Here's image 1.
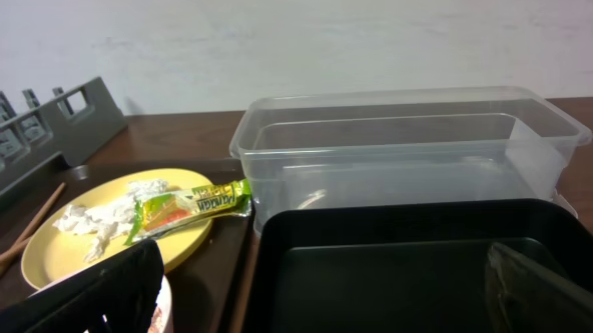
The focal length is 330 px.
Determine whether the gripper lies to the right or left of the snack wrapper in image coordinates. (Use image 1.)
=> Right.
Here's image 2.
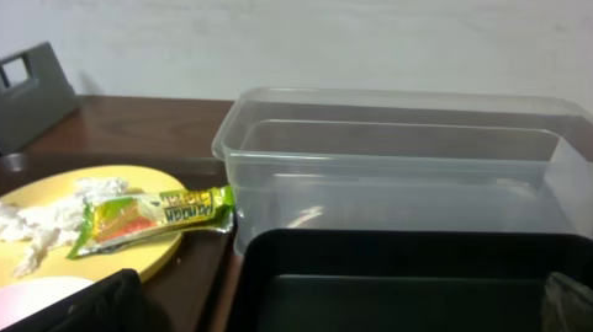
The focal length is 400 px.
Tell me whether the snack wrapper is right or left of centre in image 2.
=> Left.
